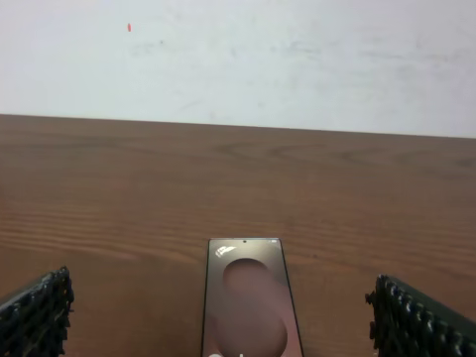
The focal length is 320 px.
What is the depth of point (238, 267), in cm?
31.8
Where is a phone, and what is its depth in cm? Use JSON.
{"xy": [251, 327], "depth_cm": 26.4}
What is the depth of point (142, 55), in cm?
55.3
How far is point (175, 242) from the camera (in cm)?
34.4
